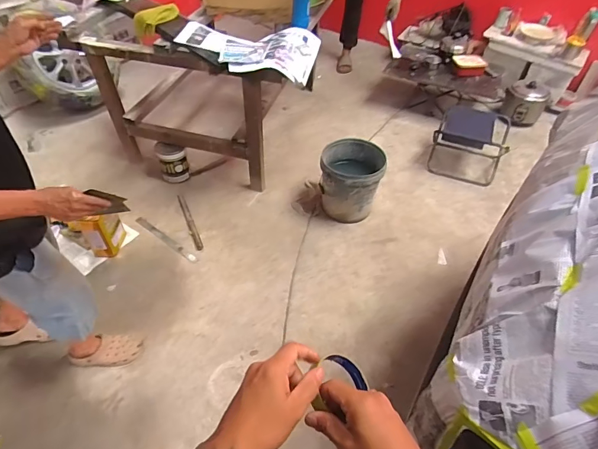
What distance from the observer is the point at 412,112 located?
2.686m

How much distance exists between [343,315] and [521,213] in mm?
991

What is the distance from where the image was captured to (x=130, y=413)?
132.2cm

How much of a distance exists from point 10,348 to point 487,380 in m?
1.678

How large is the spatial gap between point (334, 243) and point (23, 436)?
1.402 metres

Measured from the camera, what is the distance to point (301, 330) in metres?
1.578

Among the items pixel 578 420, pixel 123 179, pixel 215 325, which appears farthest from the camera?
pixel 123 179

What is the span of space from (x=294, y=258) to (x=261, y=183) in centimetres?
48.7

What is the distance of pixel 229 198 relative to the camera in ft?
6.927

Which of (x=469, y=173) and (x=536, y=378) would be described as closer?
(x=536, y=378)

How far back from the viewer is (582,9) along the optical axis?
222.6 cm

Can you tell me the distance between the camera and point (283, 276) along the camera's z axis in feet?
5.660

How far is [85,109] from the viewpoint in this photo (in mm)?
2488

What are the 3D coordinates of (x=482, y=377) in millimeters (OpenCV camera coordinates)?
(251, 210, 533)

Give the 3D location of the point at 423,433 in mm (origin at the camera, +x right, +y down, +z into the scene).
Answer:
(197, 333, 615)

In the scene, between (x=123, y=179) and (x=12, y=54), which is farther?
(x=123, y=179)

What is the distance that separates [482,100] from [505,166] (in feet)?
1.770

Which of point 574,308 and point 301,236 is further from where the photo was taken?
point 301,236

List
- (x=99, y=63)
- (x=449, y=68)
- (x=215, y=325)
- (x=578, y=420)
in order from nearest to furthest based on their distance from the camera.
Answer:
(x=578, y=420)
(x=215, y=325)
(x=99, y=63)
(x=449, y=68)

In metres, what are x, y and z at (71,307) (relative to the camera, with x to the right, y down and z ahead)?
(-0.665, 0.243, 1.112)

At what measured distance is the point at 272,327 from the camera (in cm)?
156.0

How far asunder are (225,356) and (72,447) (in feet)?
1.840

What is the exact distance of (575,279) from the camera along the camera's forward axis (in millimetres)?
540
